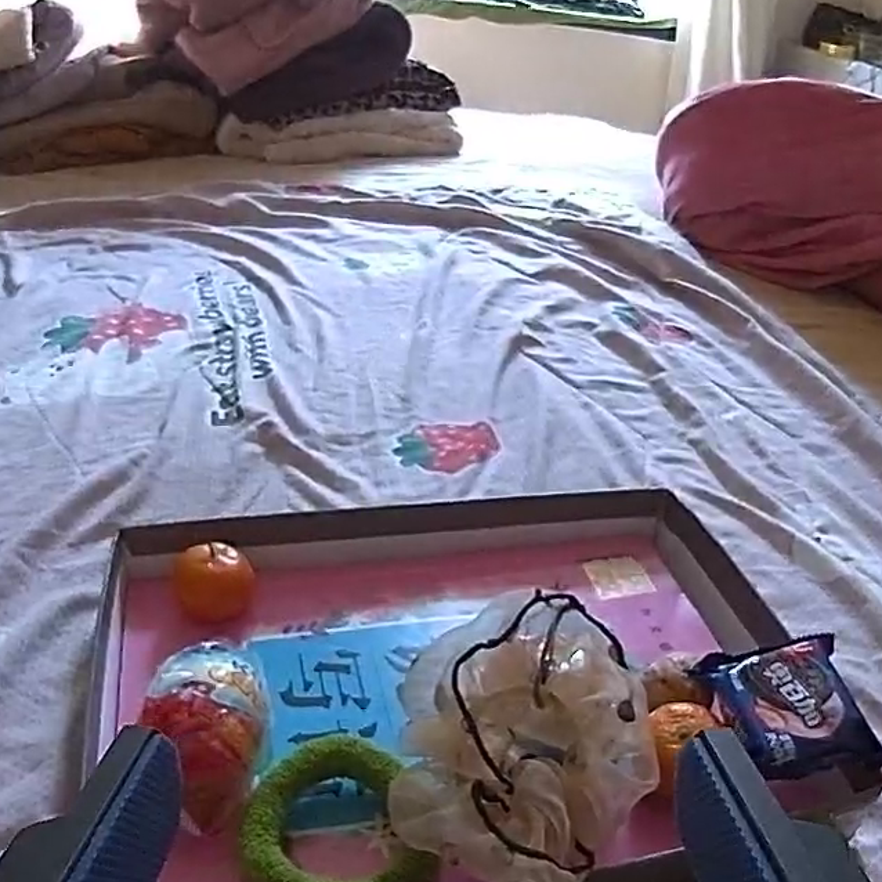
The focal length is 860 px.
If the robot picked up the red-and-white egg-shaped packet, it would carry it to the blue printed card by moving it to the right in the frame.
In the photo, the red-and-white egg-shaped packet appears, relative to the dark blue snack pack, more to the left.
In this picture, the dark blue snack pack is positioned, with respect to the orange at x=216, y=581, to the right.
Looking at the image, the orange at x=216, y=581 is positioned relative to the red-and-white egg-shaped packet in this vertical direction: up.
